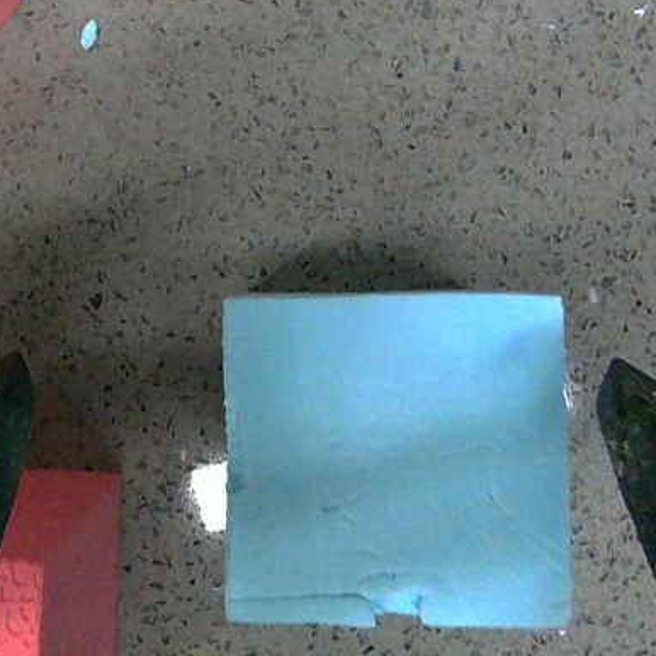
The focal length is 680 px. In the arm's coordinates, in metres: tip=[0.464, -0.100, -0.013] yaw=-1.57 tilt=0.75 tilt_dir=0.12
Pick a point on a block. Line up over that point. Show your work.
Block: pixel (393, 461)
Spot straight below the gripper: (314, 384)
Gap right in the picture ≈ 0.013 m
Gap up in the picture ≈ -0.013 m
Picture right, in the arm's axes = (cos(yaw), sin(yaw)) = (cos(-1.57), sin(-1.57)) = (0.001, -1.000)
Picture up, in the arm's axes = (-sin(yaw), cos(yaw)) = (1.000, 0.001)
Move = gap right * picture right + gap up * picture up = 0.013 * (0.001, -1.000) + (-0.013) * (1.000, 0.001) = (-0.013, -0.013) m
Goal = tip + move = (0.464, -0.100) + (-0.013, -0.013) = (0.451, -0.113) m
Length of the move = sqrt((-0.013)^2 + (-0.013)^2) = 0.018 m
Lined up before moving (within 0.02 m)? 0.018 < 0.02, so yes
